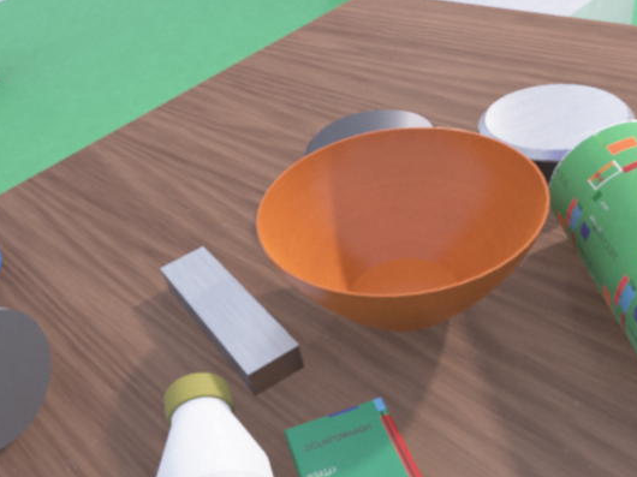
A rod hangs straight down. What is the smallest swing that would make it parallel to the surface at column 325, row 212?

34°

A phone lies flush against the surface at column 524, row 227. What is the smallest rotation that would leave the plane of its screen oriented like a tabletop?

61°

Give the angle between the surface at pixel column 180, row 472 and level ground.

22°

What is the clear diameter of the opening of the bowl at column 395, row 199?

131 mm

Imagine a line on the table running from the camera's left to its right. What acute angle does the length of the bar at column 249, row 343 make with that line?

56°

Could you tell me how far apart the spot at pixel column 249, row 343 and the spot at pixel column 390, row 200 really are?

116 mm

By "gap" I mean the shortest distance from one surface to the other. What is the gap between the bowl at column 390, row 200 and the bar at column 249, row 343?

22 mm

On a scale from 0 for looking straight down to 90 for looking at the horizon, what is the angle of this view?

53°

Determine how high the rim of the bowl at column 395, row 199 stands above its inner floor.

59 mm

